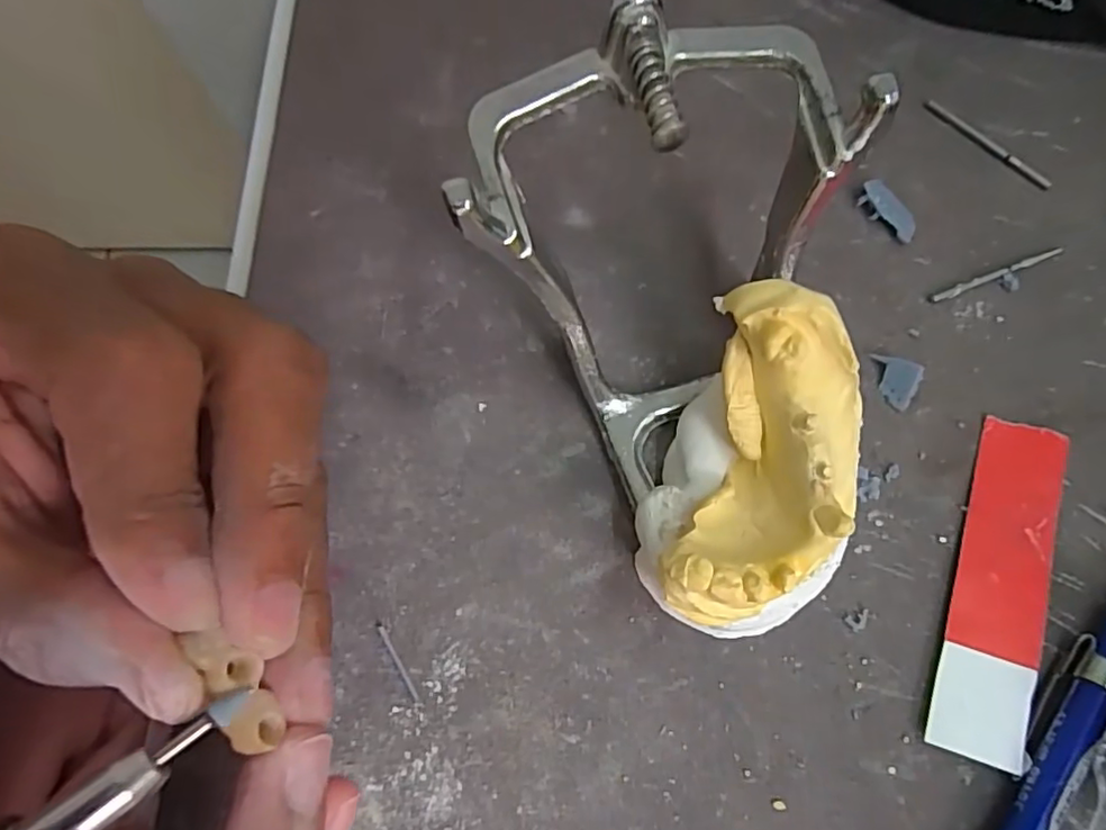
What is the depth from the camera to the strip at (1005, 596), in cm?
16.0
